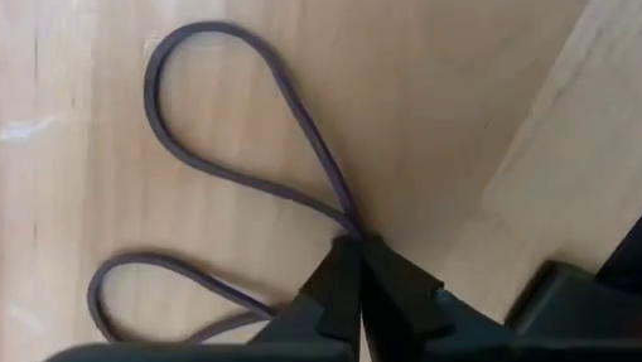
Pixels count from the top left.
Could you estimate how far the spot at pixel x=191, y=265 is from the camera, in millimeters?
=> 106
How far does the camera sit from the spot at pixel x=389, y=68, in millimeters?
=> 86
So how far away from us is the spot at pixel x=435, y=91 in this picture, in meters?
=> 0.088
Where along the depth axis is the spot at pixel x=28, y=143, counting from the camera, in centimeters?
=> 9.2
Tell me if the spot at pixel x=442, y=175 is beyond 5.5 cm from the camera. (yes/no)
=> Yes
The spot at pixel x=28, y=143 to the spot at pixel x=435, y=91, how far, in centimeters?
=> 9.2
